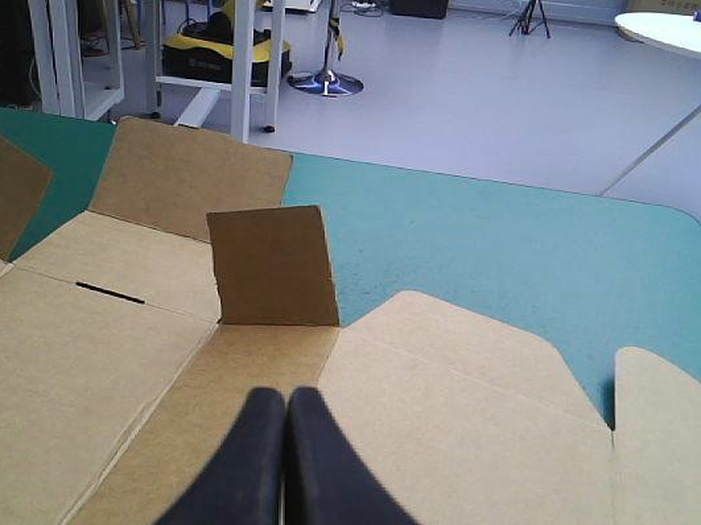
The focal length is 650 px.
Input: tcp to the box near <15, 400> along the approach axis, how far
[inches] No need to be exact.
Output: 9 in
Input: How far must I translate sideways so my jaws align with the box near <15, 400> (inches)? No need to be exact.
Output: 6 in to the left
